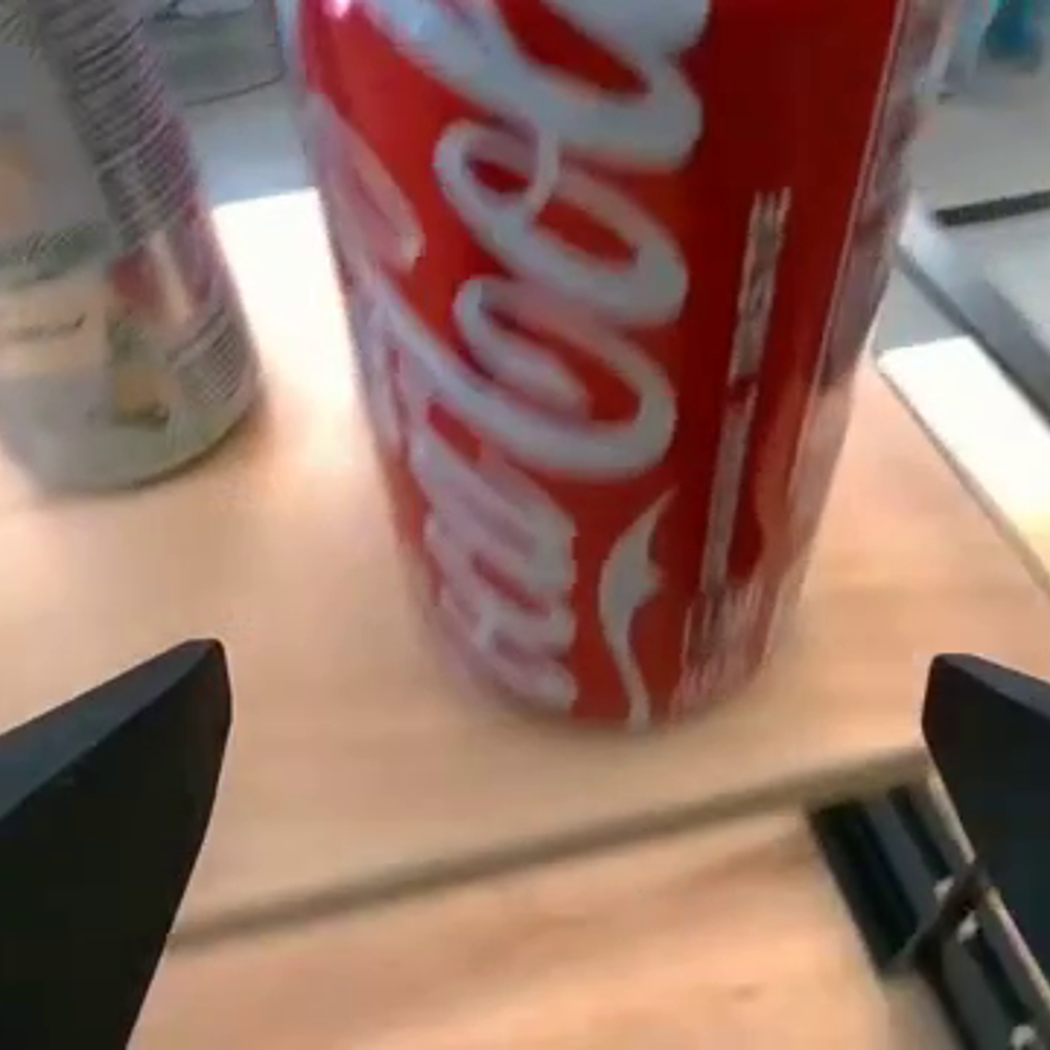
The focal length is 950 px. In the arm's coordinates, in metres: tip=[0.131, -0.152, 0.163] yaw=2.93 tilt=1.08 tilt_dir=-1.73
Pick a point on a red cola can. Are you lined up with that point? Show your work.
Red cola can: pixel (625, 322)
Spot straight below the gripper: (606, 832)
Offset right in the picture ≈ 0.003 m
Offset up in the picture ≈ 0.012 m
Picture right, in the arm's axes = (cos(yaw), sin(yaw)) = (cos(2.93), sin(2.93)) = (-0.978, 0.210)
Picture up, in the arm's axes = (-sin(yaw), cos(yaw)) = (-0.210, -0.978)
Move = offset right · picture right + offset up · picture up = 0.003 · (-0.978, 0.210) + 0.012 · (-0.210, -0.978) = (-0.005, -0.011) m
Target = tip + move = (0.131, -0.152) + (-0.005, -0.011) = (0.126, -0.163) m
Distance to move = √((-0.005)² + (-0.011)²) = 0.012 m
Lined up (within 0.02 m)? 0.012 < 0.02, so yes
